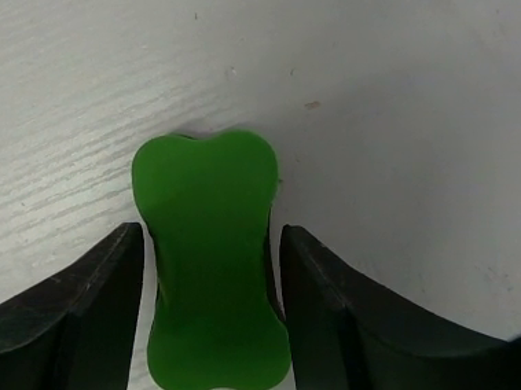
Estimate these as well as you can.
Please find the distance between the small green bone-shaped plastic eraser at pixel (204,190) and the gripper's fingertips.
Answer: About 0.5 inches
